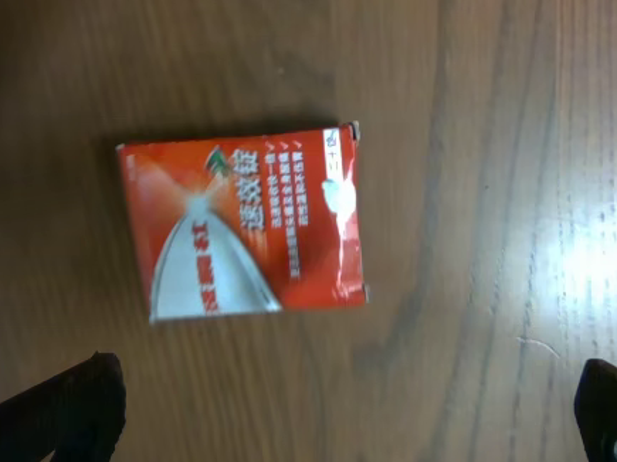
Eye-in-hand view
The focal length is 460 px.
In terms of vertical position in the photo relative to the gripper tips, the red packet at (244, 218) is further up.
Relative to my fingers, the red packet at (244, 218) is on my left.
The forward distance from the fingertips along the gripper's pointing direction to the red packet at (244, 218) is 8.4 cm.
